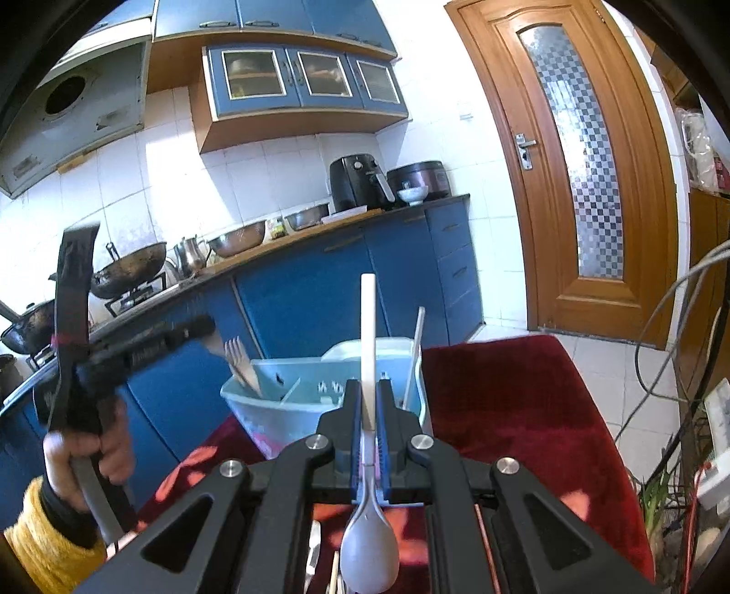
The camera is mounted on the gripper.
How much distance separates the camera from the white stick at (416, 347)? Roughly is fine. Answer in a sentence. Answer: From where the picture was taken, the white stick at (416, 347) is about 0.21 metres away.
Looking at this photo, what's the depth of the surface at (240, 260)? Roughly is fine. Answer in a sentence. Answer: The z-distance from the camera to the surface at (240, 260) is 0.66 metres.
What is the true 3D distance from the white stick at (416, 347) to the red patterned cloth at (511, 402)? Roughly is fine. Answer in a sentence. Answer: In the real scene, the white stick at (416, 347) and the red patterned cloth at (511, 402) are separated by 0.20 metres, point to point.
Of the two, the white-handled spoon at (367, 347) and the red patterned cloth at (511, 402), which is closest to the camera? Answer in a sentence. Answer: Comparing the white-handled spoon at (367, 347) with the red patterned cloth at (511, 402), the nearer to the camera is the white-handled spoon.
